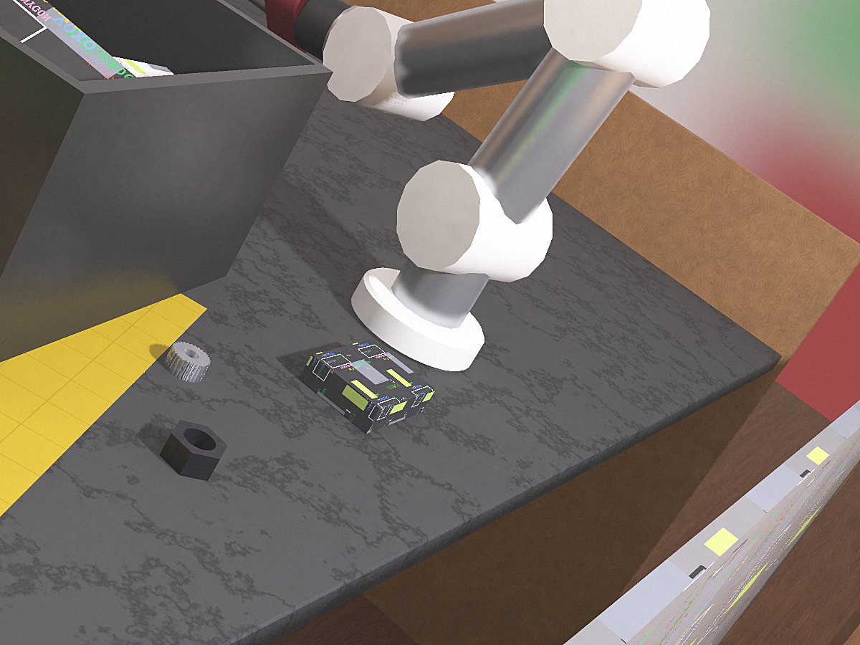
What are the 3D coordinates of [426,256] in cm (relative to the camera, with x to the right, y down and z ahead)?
(-0.3, -6.4, 129.8)

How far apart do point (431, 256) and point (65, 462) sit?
50.1cm

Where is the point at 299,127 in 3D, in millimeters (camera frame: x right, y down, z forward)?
(-116, -173, 1201)

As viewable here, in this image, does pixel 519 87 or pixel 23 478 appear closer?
pixel 23 478

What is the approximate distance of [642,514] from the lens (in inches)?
87.25

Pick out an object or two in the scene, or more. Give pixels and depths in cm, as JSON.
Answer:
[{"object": "nut", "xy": [193, 450], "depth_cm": 93.4}, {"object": "box", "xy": [366, 385], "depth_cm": 115.2}]

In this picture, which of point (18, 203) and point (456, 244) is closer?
point (18, 203)

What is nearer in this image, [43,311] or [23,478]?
[23,478]

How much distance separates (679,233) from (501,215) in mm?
919

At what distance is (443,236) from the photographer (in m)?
1.286

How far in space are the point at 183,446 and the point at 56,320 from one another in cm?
14.3

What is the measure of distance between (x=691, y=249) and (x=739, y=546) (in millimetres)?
1230

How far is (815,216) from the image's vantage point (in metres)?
2.042

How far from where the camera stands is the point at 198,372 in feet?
3.468

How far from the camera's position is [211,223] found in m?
1.147

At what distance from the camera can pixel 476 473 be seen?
3.877 feet

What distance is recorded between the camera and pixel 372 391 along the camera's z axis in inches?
45.14

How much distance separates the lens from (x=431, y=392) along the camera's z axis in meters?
1.216
